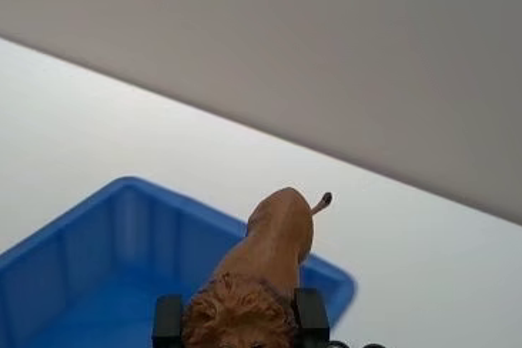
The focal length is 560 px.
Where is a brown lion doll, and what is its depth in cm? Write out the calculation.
Position in the image: (264, 254)
Edges: (202, 290), (290, 312)
Size in pixels = √((290 − 202)² + (312 − 290)²) = 91 px
Real size ≈ 2.6 cm
Depth = focal length × real size / size in pixels = 560 × 2.6 / 91 = 16.0 cm
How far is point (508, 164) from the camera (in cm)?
49.6
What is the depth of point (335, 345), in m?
0.15
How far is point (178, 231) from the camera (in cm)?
38.0
